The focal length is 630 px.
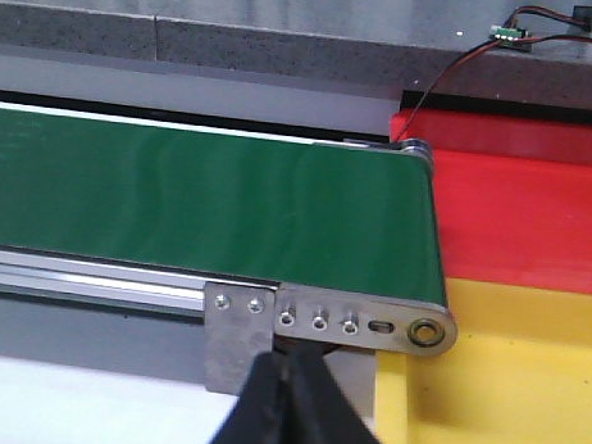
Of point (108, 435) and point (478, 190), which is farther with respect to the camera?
point (478, 190)

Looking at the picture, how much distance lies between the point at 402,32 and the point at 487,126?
110 mm

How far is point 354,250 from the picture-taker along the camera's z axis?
12.31 inches

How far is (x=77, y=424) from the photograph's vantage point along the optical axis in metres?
0.298

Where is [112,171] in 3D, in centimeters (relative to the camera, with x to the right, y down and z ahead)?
(-10.7, -2.9, 36.5)

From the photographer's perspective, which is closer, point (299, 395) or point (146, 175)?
point (299, 395)

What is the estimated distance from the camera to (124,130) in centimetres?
41.2

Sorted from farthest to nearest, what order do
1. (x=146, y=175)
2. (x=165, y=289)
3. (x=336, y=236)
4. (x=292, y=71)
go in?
(x=292, y=71), (x=146, y=175), (x=336, y=236), (x=165, y=289)

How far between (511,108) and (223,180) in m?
0.309

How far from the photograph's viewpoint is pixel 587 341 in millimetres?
363

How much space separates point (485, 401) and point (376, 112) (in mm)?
321

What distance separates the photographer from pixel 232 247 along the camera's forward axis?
0.308 metres

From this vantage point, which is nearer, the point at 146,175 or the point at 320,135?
the point at 146,175

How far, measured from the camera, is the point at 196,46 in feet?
1.805

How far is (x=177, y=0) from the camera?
0.593 metres

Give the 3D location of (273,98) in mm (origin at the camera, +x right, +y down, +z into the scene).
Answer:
(-21, -115, 586)

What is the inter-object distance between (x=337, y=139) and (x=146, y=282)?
13.32 inches

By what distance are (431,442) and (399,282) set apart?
7.8 cm

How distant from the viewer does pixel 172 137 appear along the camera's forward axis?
0.407 m

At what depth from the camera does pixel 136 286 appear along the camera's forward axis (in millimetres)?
294

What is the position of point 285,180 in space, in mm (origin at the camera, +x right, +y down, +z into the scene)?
(-6, -24, 370)

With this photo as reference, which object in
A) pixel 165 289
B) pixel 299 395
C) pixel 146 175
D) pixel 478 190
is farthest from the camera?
pixel 478 190

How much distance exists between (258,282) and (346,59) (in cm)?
30.7
